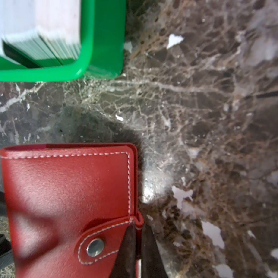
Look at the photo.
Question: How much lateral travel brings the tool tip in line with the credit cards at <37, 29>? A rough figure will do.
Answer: I'd say 4 centimetres to the left.

